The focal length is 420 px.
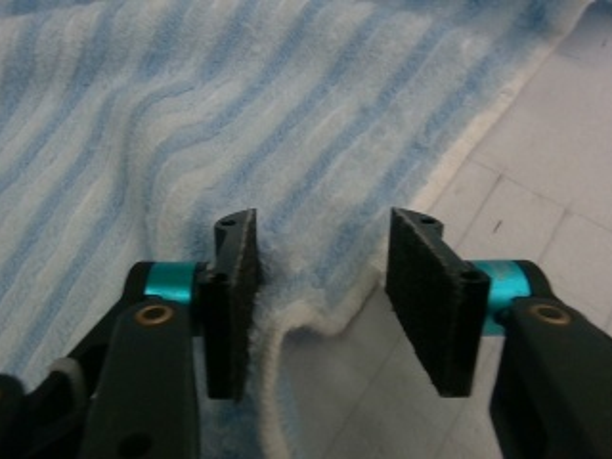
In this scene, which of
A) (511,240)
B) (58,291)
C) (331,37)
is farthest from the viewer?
(331,37)

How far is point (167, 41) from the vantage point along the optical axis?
16.0 cm

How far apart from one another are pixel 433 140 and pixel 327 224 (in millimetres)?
48

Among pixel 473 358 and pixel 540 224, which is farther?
pixel 540 224

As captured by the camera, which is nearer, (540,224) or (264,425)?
(264,425)

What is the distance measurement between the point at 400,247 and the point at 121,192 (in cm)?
8.5

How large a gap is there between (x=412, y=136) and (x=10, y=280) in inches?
4.76

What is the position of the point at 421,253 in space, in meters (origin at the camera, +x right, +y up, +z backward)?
(0.023, -0.005, -0.083)

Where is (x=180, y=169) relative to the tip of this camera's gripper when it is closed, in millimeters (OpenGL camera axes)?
(-40, 25, -12)

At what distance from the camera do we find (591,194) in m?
0.124

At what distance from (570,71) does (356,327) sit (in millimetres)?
116

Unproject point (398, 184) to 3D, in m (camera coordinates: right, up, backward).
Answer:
(0.027, 0.013, -0.123)

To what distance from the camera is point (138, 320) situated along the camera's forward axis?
0.215 ft

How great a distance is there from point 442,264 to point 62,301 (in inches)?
3.38

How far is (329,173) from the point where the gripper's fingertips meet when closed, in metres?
0.023

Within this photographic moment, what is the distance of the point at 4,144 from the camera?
136mm

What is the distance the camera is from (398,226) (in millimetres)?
94

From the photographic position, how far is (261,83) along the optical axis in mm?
144

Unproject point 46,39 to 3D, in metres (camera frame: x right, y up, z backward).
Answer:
(-0.097, 0.072, -0.149)

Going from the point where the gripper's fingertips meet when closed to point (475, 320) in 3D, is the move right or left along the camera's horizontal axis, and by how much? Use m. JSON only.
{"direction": "right", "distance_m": 0.027}

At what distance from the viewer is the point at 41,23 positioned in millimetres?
151

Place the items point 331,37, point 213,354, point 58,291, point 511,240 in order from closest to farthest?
point 213,354
point 58,291
point 511,240
point 331,37

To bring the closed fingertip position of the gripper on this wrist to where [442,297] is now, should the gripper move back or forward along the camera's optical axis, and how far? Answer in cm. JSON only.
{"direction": "back", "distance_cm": 3.7}

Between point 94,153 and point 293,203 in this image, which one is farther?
point 94,153

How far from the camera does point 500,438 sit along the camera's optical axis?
7.1cm

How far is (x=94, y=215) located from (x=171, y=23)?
0.085m

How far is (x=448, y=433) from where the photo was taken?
0.096 metres
